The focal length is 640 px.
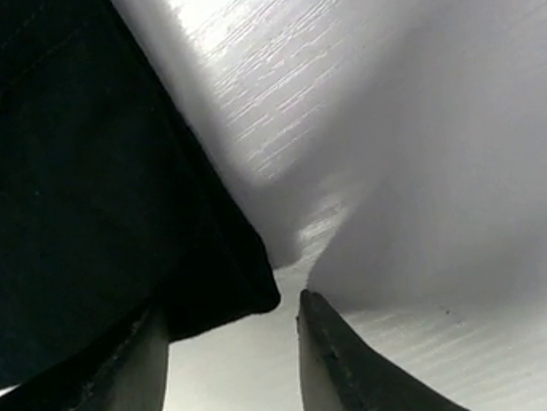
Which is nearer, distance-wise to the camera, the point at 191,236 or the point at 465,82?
the point at 465,82

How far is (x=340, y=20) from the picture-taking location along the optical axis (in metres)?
0.114

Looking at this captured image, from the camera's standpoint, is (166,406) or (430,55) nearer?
(430,55)

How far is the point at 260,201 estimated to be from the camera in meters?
0.140

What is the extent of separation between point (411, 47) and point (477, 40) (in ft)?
0.036

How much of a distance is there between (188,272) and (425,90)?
6.8cm

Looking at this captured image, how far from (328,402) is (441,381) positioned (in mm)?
70

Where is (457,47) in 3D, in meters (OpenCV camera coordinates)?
(0.032, -0.027, 0.112)

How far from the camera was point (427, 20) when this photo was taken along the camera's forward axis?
0.111m

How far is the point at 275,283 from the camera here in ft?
0.489

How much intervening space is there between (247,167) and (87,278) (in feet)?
0.167

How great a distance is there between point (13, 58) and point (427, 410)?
10.5cm

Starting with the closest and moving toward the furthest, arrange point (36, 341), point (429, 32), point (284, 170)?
point (429, 32) → point (284, 170) → point (36, 341)

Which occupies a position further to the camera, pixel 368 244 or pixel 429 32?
pixel 368 244

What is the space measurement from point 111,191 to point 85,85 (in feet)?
0.080

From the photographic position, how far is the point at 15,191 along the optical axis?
0.147 m

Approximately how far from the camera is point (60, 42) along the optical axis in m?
0.126

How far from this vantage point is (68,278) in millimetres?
155

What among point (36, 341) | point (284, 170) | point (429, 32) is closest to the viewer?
point (429, 32)

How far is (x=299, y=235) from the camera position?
0.142 m

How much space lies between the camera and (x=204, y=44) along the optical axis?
12.4cm

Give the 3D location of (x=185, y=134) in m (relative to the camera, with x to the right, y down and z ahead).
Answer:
(-0.019, -0.015, 0.133)

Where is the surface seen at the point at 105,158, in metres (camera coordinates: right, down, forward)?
(-0.037, -0.010, 0.138)
